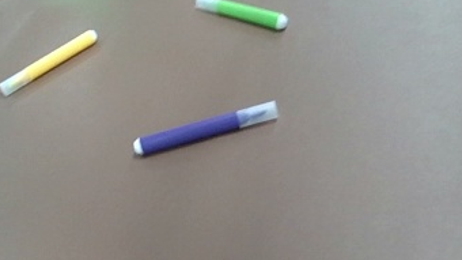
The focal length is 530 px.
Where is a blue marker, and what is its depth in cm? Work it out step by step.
Location: (173, 138)
Edges: (133, 149), (276, 109)
Size in the image = sqrt((276 - 133)**2 + (149 - 109)**2) = 148 px
Actual size ~ 13.3 cm
Distance from the camera = focal length * actual size / size in the image = 530 * 13.3 / 148 = 47.6 cm
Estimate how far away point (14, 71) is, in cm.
64.2
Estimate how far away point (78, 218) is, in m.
0.45
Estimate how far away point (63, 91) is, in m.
0.59
